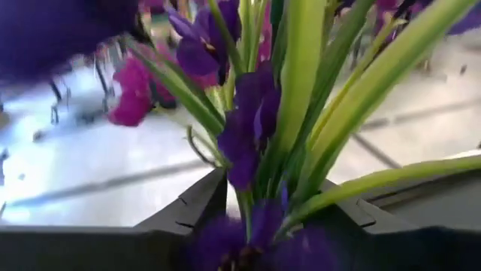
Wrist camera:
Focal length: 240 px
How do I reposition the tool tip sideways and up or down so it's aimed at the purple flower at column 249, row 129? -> Left: 0.7 cm, up: 2.8 cm.
